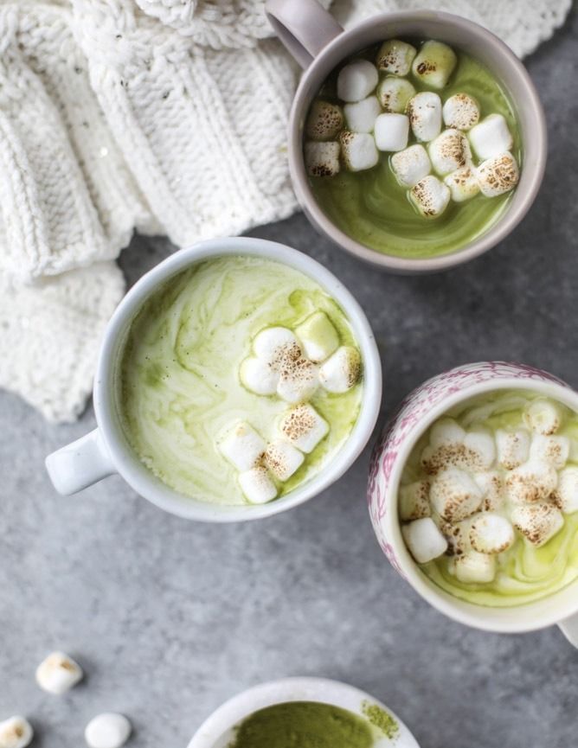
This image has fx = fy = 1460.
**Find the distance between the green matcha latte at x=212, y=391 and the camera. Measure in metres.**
Somewhere near 0.471 metres.

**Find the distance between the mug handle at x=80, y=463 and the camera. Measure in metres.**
Somewhere near 0.461 metres.

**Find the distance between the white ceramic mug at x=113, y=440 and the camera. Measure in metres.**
Somewhere near 0.461 metres.

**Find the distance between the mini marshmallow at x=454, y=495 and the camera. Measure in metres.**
Somewhere near 0.458 metres.

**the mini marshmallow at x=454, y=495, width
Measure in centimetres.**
I'd estimate 1.6 centimetres.

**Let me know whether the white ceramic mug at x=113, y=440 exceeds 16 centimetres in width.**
No.

